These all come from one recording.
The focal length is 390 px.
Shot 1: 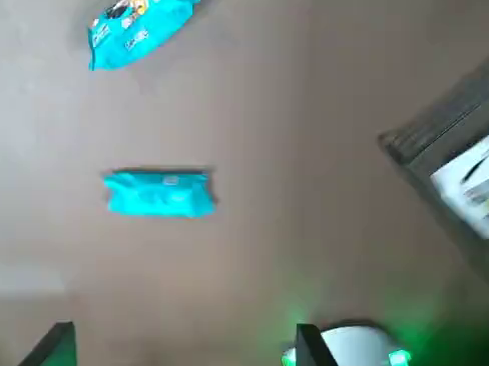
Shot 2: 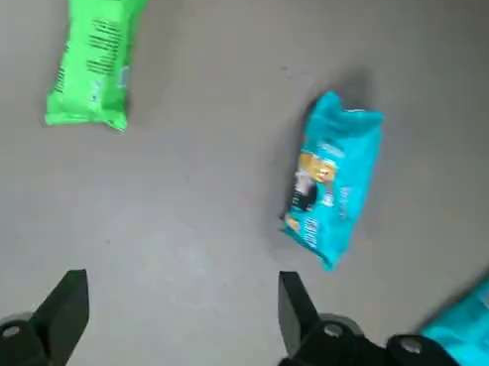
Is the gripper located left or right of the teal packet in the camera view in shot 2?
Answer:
left
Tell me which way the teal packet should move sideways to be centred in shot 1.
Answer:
right
